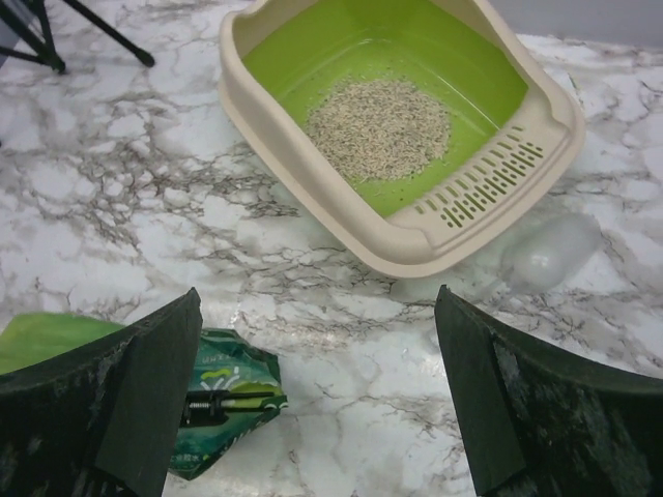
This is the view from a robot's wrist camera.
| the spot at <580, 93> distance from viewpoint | 507 mm. |
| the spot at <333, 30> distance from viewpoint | 532 mm. |
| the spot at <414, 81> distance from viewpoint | 533 mm. |
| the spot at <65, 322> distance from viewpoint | 321 mm. |
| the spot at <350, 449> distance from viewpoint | 401 mm. |
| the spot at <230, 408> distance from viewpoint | 268 mm. |
